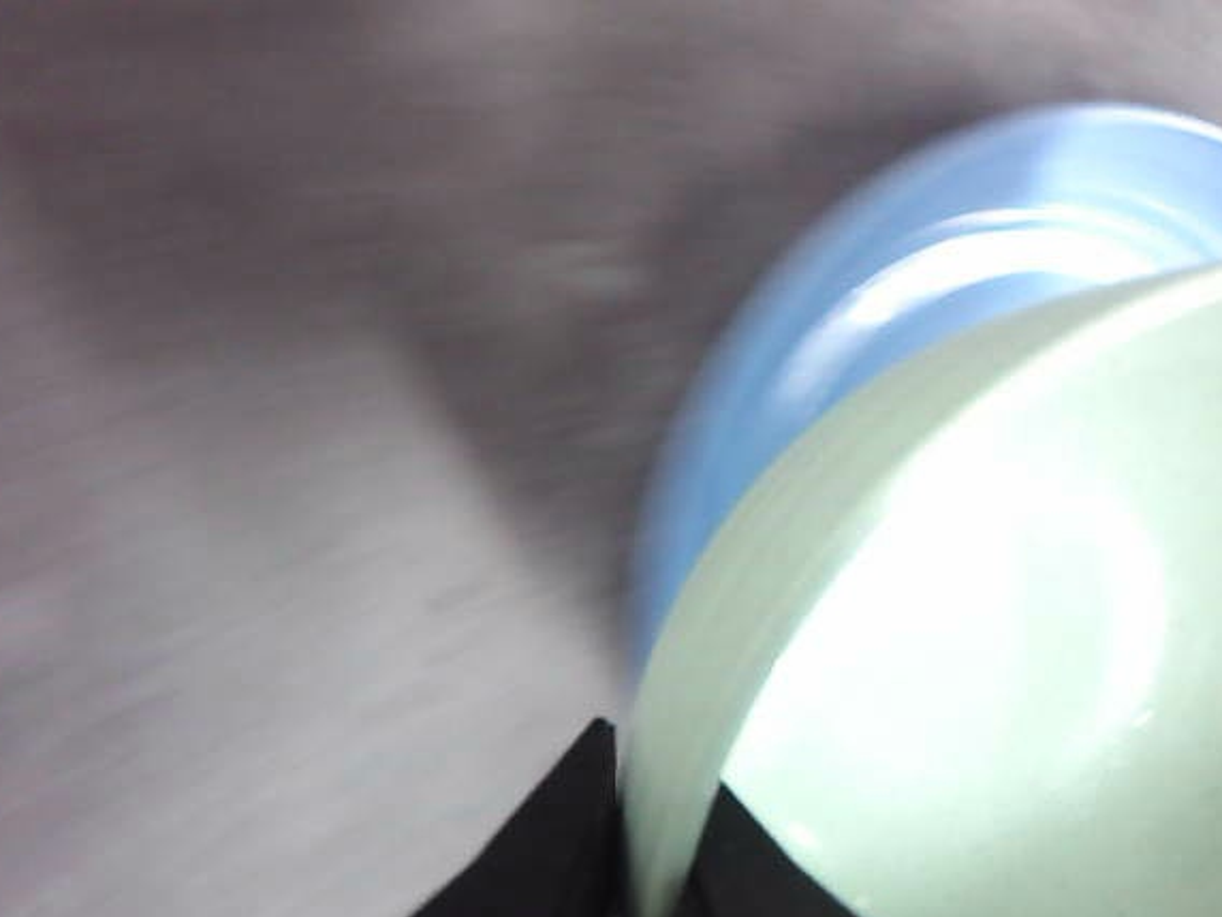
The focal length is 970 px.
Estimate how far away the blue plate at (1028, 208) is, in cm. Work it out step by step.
Real size ≈ 14.3 cm
Edge pixels: (651, 488), (1217, 128)
Size in pixels = √((1217 − 651)² + (488 − 128)²) = 671 px
Depth = focal length × real size ÷ size in pixels = 970 × 14.3 ÷ 671 = 20.7 cm
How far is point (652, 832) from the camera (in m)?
0.091
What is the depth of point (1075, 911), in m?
0.148
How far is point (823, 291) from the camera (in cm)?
19.5
